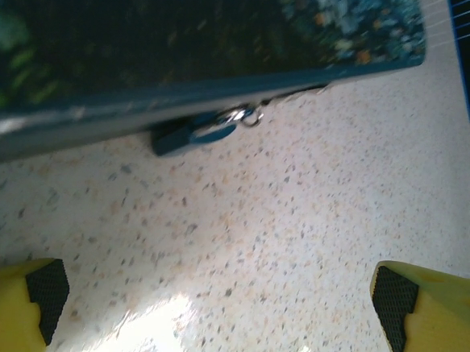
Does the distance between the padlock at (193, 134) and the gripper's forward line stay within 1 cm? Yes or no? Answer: No
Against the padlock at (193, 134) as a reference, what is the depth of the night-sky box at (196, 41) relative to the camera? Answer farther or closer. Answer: Closer
